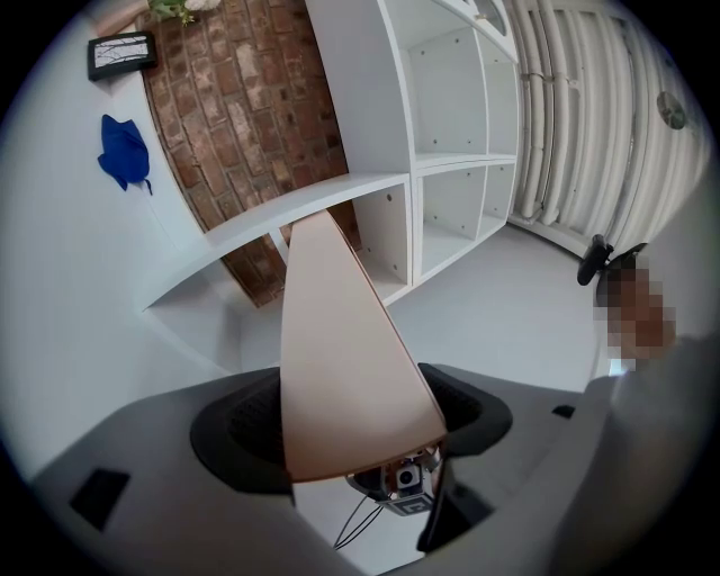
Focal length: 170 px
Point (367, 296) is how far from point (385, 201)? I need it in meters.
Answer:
approximately 0.307 m
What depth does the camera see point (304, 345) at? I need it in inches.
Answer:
approximately 3.7 in
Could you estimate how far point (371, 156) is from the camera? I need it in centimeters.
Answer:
approximately 32.4 cm
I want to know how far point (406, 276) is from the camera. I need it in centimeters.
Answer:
approximately 41.8 cm
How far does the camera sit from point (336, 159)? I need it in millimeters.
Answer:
approximately 453 mm
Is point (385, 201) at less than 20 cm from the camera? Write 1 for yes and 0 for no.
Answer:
0
